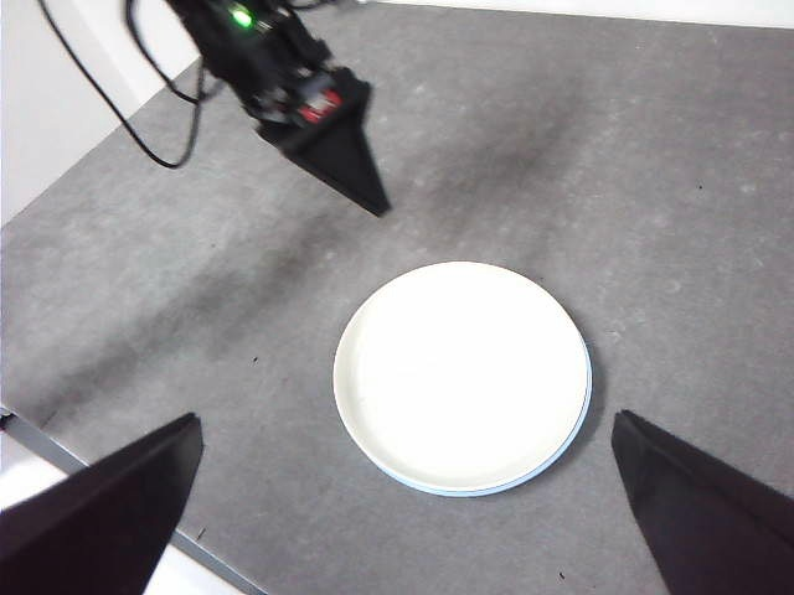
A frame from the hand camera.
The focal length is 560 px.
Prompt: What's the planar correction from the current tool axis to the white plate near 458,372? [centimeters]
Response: 4.3 to the right, then 16.0 down

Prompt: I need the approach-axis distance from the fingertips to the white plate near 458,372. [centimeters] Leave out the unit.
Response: 31.3

